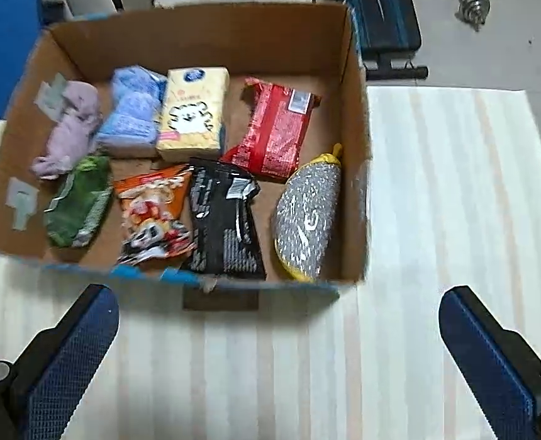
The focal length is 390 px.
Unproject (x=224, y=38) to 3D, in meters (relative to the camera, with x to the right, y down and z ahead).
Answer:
(-0.045, -0.173, 0.342)

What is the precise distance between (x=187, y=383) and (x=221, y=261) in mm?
121

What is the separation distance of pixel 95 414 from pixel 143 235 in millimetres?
195

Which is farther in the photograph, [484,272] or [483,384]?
[484,272]

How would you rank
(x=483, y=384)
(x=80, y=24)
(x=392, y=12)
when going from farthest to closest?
(x=392, y=12) → (x=80, y=24) → (x=483, y=384)

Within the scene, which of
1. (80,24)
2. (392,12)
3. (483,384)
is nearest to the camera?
(483,384)

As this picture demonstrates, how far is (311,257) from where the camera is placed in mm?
322

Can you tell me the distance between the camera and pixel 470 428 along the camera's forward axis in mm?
307

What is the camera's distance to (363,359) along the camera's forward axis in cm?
33.1

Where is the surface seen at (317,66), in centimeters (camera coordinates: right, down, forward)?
(4.9, -15.8, 37.7)

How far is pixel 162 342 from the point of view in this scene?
34.2 cm

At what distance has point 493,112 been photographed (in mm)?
393

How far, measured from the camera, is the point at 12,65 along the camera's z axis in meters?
0.671

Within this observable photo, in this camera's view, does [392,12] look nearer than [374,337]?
No

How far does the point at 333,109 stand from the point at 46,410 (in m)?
0.373

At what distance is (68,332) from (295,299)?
0.896ft

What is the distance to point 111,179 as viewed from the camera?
343mm

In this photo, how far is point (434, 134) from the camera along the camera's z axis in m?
0.392

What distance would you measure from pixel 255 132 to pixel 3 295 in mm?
340

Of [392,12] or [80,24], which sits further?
[392,12]

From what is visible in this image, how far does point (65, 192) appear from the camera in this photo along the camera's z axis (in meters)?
0.320

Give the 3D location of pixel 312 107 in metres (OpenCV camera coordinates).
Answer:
(0.042, -0.110, 0.371)

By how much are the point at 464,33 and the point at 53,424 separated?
61.74 inches
